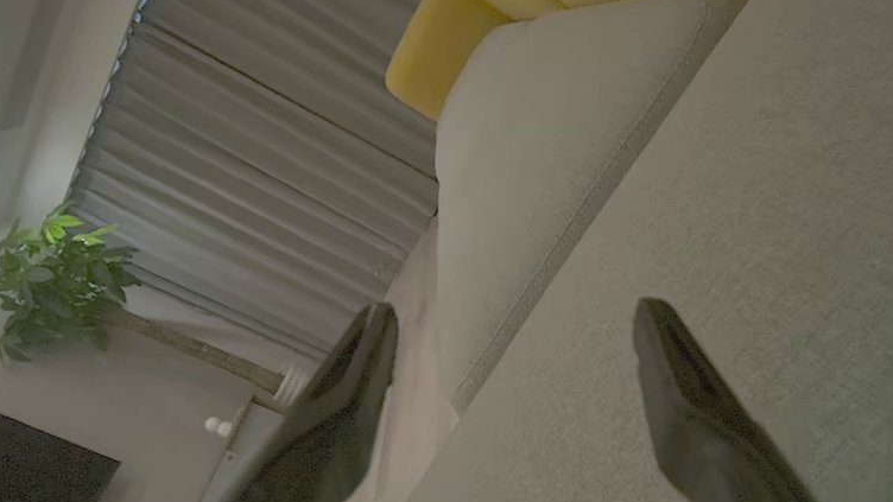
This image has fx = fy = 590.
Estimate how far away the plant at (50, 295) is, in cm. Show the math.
True size ≈ 73.4 cm
Edges: (16, 361), (85, 231)
Size in pixels = √((85 - 16)² + (361 - 231)²) = 147 px
Depth = focal length · true size / size in pixels = 590 · 73.4 / 147 = 294.6 cm
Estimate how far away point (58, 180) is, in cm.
352.8
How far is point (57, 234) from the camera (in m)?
3.018
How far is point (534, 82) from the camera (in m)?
0.937
